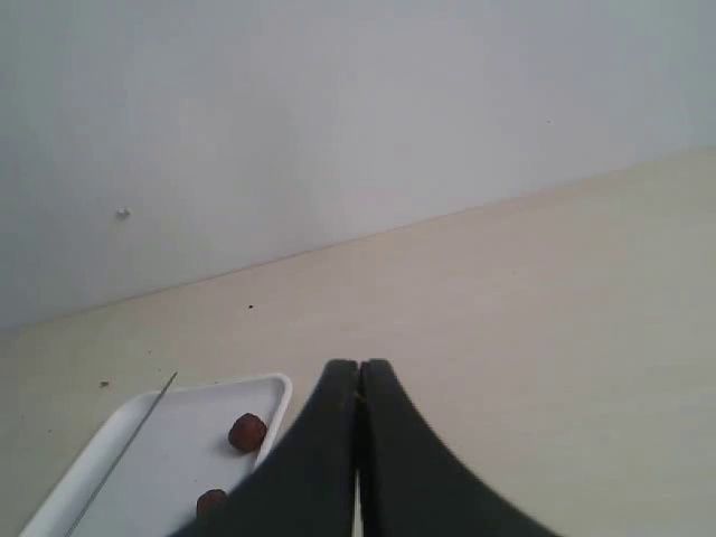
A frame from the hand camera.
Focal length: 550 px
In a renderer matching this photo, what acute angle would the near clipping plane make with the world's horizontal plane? 64°
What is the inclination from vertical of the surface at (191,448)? 90°
